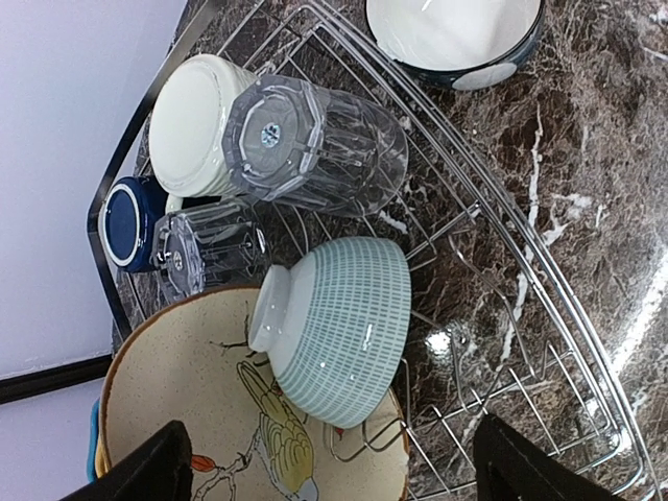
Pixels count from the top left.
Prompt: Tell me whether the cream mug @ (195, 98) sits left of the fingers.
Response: yes

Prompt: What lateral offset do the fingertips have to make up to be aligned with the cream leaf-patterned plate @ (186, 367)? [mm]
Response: left by 85 millimeters

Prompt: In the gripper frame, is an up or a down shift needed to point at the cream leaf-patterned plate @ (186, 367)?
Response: down

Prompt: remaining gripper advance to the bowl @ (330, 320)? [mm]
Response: 69 millimeters

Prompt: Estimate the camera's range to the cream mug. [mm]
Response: 209 millimeters

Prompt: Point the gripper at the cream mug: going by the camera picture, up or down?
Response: up

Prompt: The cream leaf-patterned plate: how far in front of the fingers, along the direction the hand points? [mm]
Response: 86 millimeters

